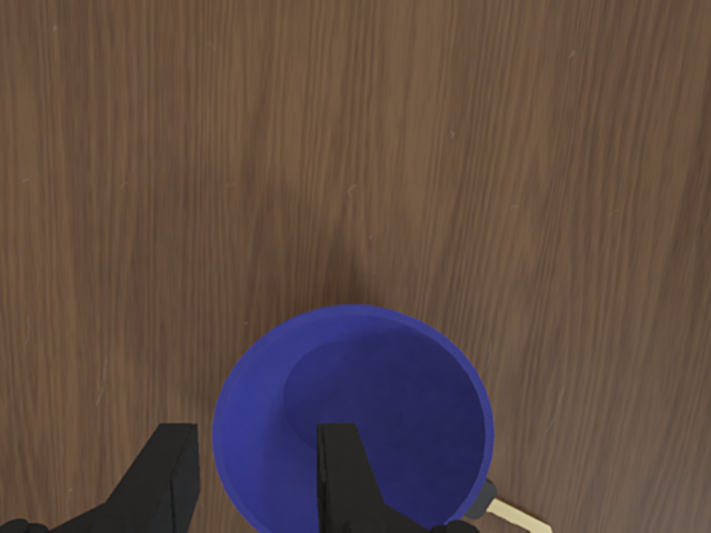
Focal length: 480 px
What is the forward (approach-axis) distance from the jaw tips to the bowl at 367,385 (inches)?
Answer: 3.0 in.
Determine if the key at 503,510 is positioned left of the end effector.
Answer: No.
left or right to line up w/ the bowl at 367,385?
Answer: Right.
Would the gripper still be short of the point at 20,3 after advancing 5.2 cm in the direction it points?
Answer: Yes.
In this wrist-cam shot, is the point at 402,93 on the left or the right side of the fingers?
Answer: Right.
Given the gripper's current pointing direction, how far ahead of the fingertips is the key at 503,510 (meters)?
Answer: 0.077 m.
